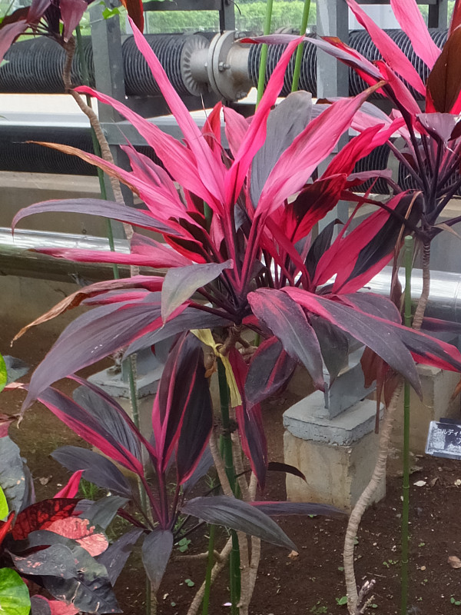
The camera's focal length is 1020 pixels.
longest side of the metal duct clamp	0.8 feet
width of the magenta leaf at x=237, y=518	0.2 feet
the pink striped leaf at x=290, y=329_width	0.2 feet
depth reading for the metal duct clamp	12.0 feet
